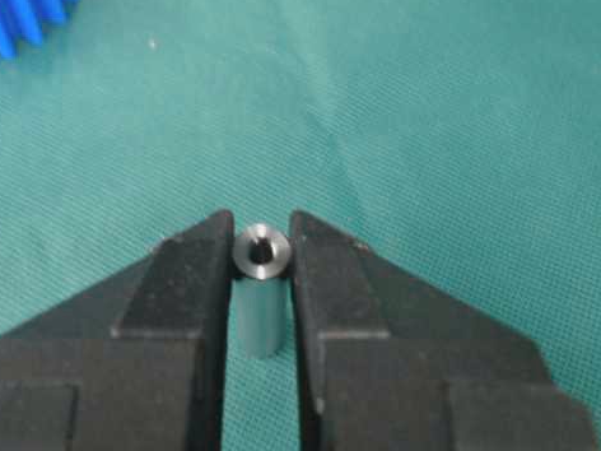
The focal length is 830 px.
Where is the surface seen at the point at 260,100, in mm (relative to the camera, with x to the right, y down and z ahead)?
(-11, -35, 232)

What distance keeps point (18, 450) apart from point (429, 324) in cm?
4.9

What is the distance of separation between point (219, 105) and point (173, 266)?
118 mm

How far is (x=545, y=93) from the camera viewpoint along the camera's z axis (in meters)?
0.235

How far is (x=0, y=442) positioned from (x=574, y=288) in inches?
6.34

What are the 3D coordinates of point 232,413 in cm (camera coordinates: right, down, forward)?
(-1.6, 4.3, 19.1)

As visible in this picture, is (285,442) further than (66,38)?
No

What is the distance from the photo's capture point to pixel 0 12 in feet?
0.736

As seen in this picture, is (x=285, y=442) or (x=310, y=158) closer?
(x=285, y=442)

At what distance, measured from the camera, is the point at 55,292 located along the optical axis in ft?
0.669

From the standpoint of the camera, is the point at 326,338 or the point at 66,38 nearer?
the point at 326,338

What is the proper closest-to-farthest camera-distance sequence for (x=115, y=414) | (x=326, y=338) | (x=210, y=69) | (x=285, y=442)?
(x=115, y=414)
(x=326, y=338)
(x=285, y=442)
(x=210, y=69)

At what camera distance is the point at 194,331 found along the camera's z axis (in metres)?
0.102

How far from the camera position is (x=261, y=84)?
0.234 metres

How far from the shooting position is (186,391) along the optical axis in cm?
8.9

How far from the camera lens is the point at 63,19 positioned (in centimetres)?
24.0

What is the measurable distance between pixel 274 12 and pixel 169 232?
0.258 feet

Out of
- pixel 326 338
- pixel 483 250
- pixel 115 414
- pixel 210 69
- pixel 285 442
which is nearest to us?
pixel 115 414

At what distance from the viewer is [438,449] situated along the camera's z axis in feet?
0.259

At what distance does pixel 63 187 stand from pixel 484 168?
0.112m

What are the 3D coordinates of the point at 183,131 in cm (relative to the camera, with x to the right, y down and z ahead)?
(-3.2, -2.6, 22.6)

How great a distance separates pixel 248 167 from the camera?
222mm

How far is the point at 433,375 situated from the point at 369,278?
0.029m
